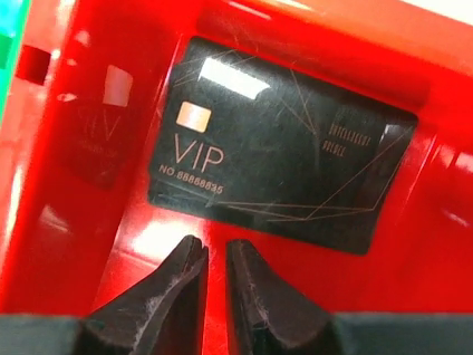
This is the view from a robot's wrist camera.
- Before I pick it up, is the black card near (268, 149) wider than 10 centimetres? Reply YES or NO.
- NO
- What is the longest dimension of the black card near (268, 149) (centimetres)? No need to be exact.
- about 8 centimetres
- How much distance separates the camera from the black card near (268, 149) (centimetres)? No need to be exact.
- about 15 centimetres
